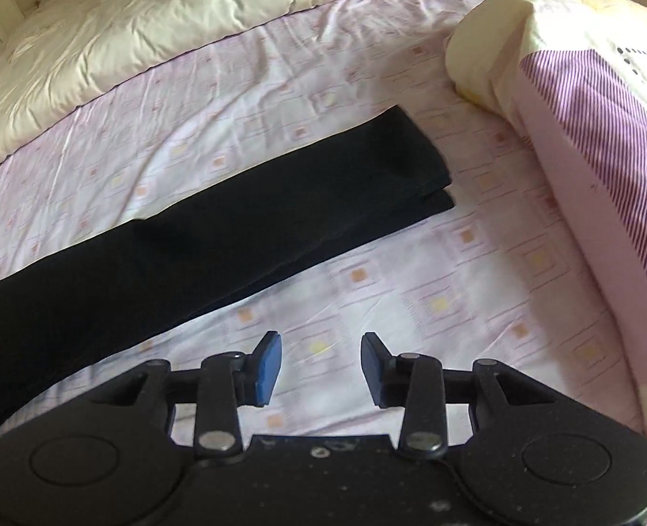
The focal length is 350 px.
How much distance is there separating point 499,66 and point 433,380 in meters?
0.299

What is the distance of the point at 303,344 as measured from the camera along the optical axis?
9.07 inches

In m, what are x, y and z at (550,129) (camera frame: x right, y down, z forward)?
(0.176, -0.102, 0.213)

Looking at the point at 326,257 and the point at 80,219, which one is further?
the point at 80,219

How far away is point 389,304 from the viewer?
9.21 inches

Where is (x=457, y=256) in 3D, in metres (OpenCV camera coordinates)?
(0.097, -0.004, 0.241)

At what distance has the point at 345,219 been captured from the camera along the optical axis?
26.2 centimetres

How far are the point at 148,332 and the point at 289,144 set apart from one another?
0.212 m

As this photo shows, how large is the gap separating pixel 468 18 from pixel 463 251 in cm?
25.1

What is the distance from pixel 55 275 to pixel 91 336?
10.1 centimetres

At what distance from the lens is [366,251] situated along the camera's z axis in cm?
25.6

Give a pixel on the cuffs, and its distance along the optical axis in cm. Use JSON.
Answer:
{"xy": [412, 172], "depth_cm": 27.3}

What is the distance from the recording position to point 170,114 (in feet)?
1.284

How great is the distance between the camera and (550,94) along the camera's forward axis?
207 mm

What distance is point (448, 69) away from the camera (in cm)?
31.4

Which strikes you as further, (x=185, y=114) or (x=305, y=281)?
(x=185, y=114)

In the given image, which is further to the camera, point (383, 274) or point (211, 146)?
point (211, 146)

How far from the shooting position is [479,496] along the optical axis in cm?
4.1
